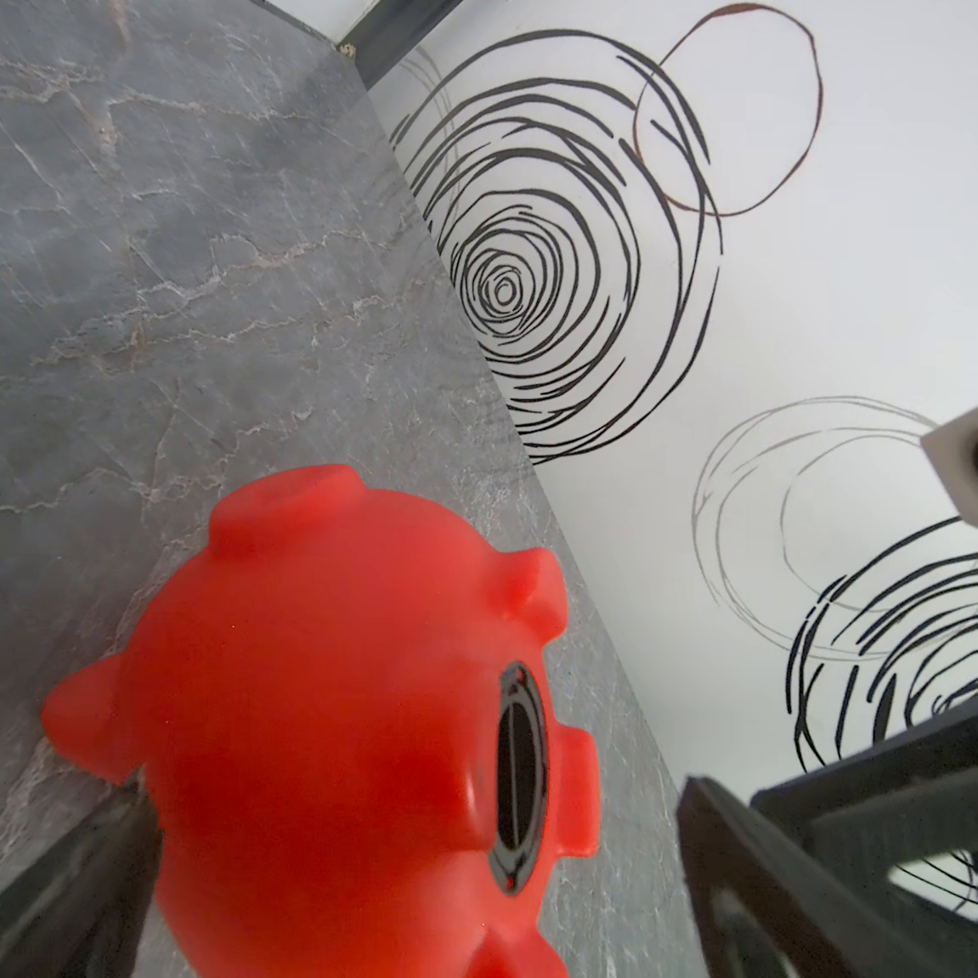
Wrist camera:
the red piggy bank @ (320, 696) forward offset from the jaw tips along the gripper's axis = 0.3 in.
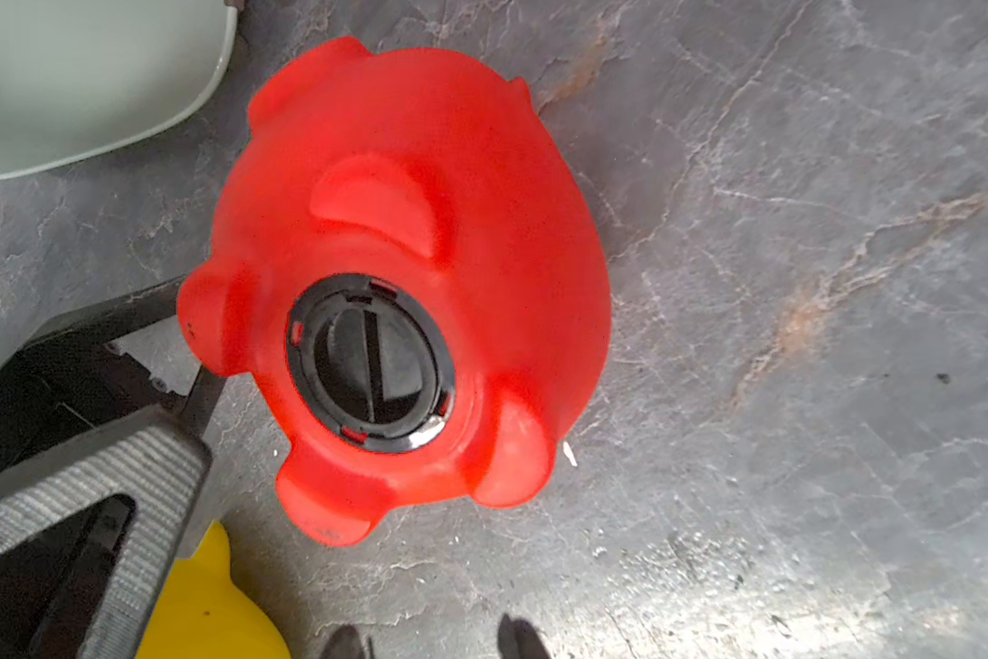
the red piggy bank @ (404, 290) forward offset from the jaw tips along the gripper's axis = 2.2 in.
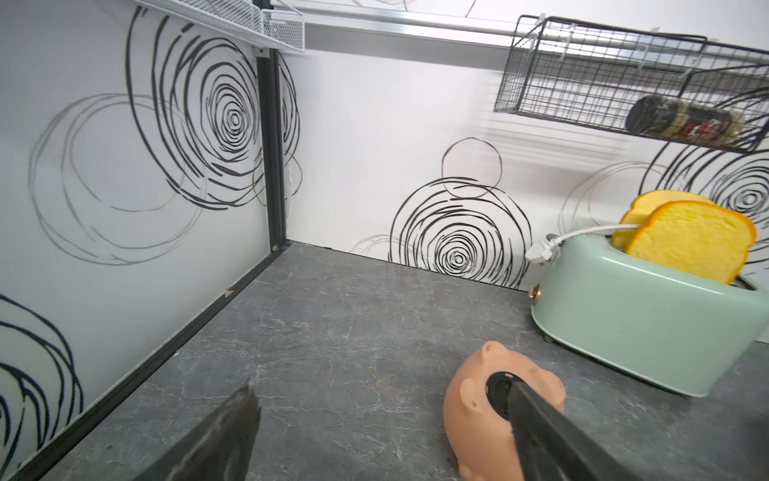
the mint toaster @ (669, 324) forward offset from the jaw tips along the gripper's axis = 7.9 in.
